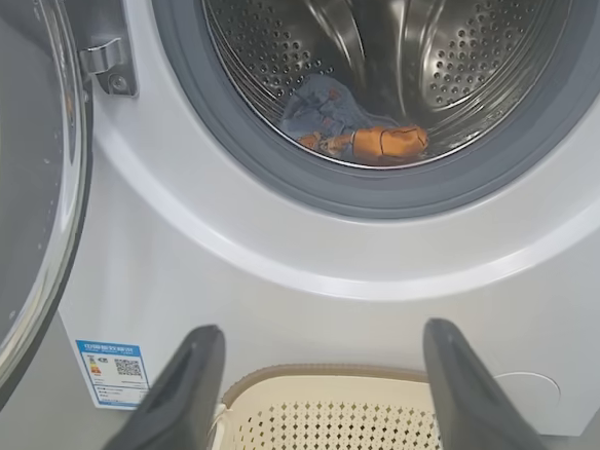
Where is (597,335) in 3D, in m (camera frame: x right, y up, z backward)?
(0.285, -0.106, -0.452)

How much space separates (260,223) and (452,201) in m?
0.162

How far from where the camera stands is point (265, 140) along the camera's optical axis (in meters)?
0.402

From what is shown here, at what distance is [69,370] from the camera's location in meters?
0.627

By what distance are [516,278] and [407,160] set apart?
5.62 inches

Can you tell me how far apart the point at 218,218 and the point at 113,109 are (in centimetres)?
11.5

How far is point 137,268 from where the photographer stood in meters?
0.445

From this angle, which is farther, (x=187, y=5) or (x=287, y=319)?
(x=287, y=319)

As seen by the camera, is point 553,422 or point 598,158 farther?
point 553,422

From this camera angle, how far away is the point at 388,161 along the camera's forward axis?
0.468 metres

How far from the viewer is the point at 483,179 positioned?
0.391 m

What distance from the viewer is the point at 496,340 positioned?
0.463 metres

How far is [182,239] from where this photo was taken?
42.4 centimetres

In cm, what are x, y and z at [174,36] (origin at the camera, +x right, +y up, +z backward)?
(-8.5, 12.9, -35.5)

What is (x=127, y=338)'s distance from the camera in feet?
1.627

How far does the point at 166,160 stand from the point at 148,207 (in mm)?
40

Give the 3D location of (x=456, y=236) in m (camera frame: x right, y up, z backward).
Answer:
(0.136, -0.011, -0.423)

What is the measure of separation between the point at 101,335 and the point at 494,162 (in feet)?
1.299

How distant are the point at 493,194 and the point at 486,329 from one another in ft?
0.444

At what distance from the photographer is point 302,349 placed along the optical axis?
19.15 inches
